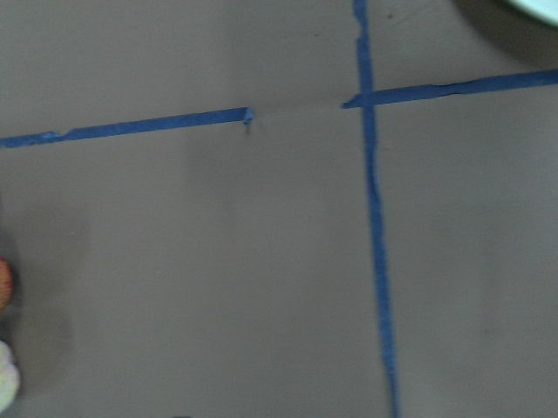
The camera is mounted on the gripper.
The surface at <362, 100> lies at roughly 286 millimetres from the camera.
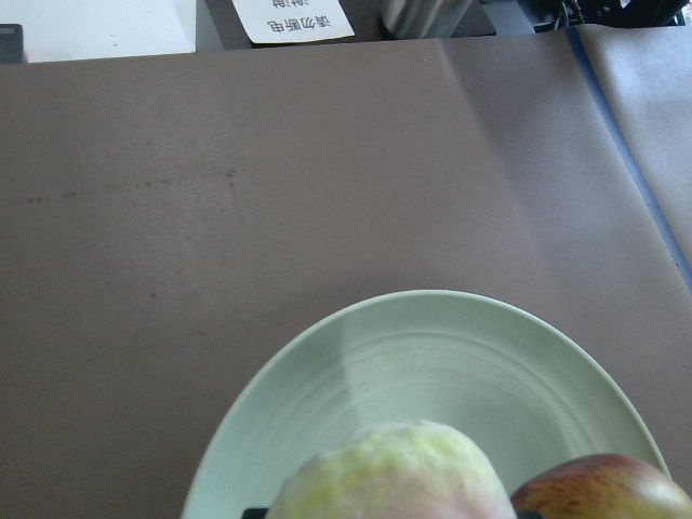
The surface at <147, 214> lies at roughly 243 millimetres from the camera.
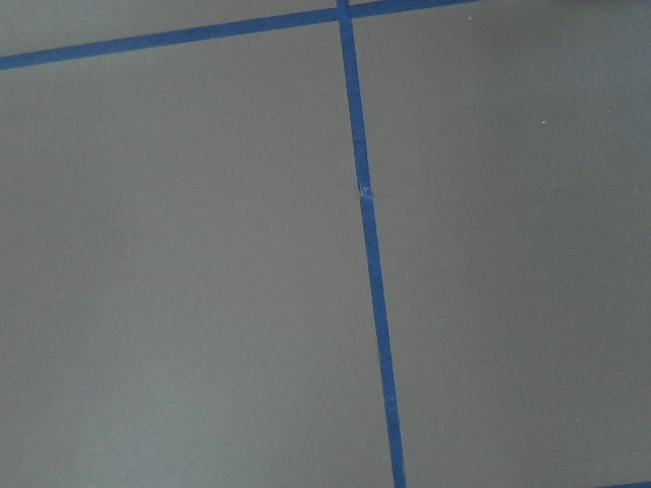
The surface at <515, 319> lies at roughly 370 millimetres from the camera.
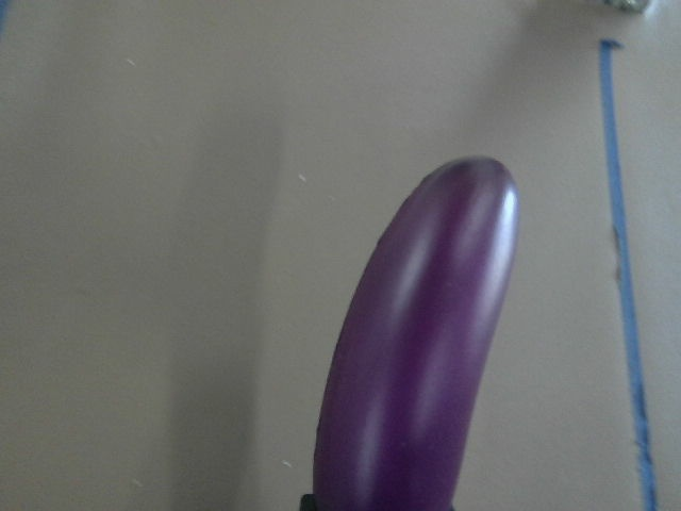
The surface at <361, 187> lies at roughly 300 millimetres from the camera.
